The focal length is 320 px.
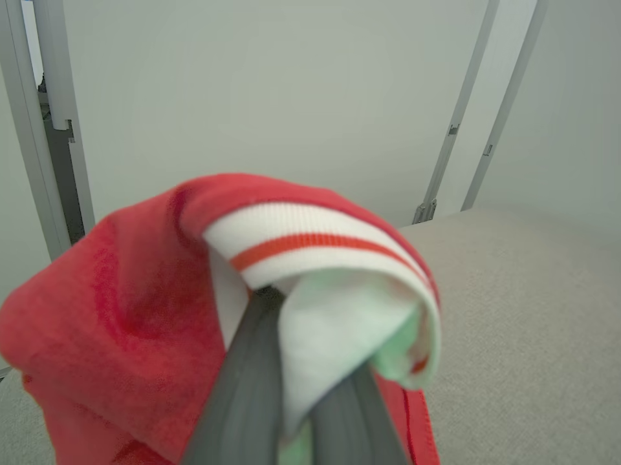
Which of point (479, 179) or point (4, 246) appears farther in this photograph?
point (479, 179)

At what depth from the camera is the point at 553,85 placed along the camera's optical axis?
826 mm

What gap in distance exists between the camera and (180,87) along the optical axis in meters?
0.502

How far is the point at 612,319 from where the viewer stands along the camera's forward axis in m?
0.417

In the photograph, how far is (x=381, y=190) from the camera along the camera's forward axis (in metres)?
0.974

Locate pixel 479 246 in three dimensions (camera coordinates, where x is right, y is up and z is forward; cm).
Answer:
(28.9, -2.4, 55.1)

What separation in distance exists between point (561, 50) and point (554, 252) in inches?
23.05

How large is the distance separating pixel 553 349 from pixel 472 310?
0.087 metres

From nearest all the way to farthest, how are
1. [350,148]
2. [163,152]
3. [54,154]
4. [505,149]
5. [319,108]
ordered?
[54,154], [163,152], [319,108], [350,148], [505,149]

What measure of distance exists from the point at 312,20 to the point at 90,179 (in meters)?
0.483

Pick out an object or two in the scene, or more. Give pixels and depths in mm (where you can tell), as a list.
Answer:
- grey seat [566, 310]: 414 mm
- red garment [131, 310]

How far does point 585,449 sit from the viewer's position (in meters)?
0.249

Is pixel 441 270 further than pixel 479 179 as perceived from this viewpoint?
No

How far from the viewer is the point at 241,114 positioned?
58.7 centimetres

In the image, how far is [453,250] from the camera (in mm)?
524

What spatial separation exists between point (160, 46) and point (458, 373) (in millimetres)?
574

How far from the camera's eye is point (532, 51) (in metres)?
0.853

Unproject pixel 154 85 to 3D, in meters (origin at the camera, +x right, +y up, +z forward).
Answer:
(-0.245, 0.230, 0.477)
